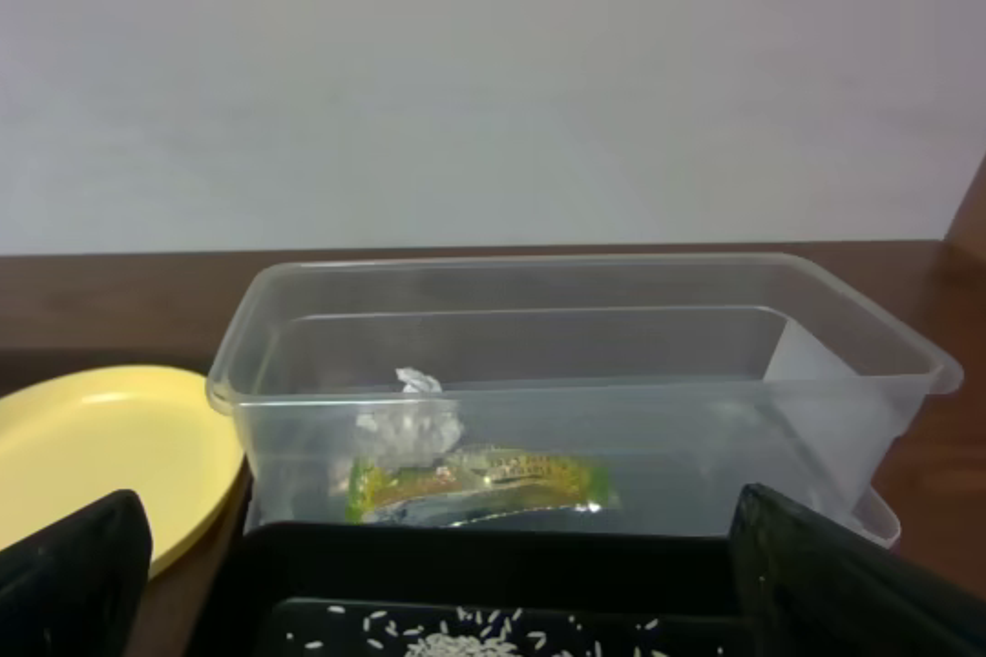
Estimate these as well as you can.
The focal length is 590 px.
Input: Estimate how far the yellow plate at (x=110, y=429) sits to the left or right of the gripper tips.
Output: left: 20.0cm
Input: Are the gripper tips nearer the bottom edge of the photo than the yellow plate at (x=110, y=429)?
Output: yes
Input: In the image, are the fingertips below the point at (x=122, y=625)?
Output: no
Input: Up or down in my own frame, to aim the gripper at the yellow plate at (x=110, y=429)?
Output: down
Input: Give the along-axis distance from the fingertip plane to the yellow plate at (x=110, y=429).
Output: 23.5cm
